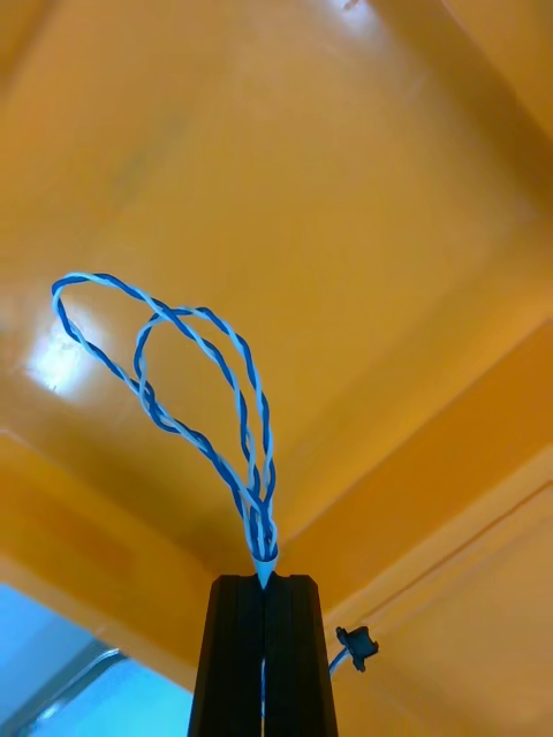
Q: Estimate the distance between the camera and the point at <331, 273>. [centimetres]
A: 23.1
Q: Relative to the camera, is the point at <164, 60> nearer than the point at <335, 538>?
A: Yes.
Q: How far away from the viewer does the point at <76, 703> sit? [centimetres]
A: 34.9
Q: Report the depth value at the point at <148, 151>. [centimetres]
A: 21.0
Q: how far between the point at <507, 39> and the point at <335, 538>
[centimetres]
A: 25.8
